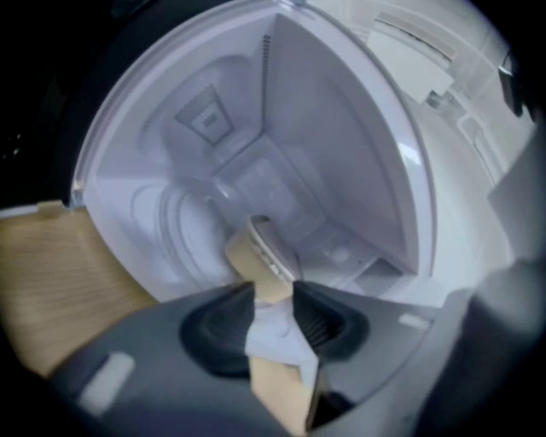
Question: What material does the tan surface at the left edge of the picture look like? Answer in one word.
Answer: Wood

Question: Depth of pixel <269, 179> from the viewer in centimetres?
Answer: 33.1

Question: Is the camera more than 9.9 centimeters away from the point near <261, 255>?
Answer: Yes.

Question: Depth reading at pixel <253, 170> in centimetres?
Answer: 32.0

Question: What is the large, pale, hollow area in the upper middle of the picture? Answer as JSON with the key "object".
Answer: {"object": "open interior of a white appliance or compartment"}

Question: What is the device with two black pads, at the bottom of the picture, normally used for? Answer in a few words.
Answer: Grasping and holding objects

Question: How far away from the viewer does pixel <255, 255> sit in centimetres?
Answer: 12.6

